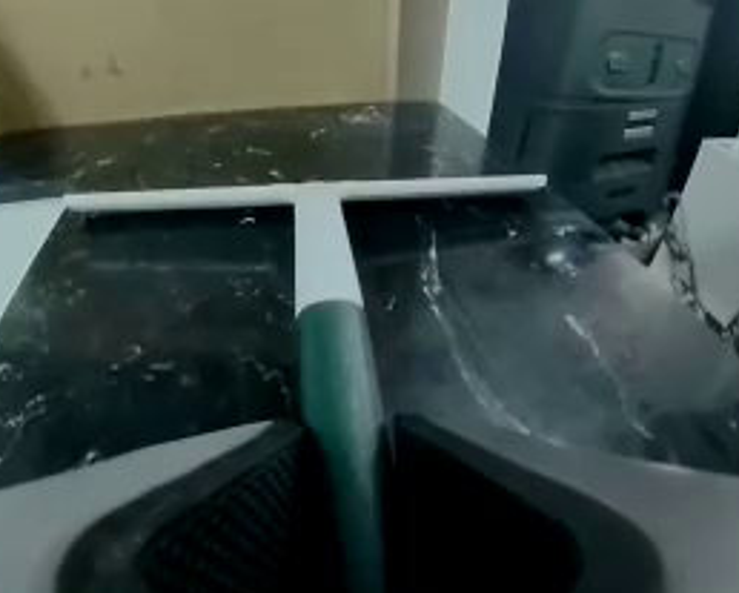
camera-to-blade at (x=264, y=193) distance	0.202 m.
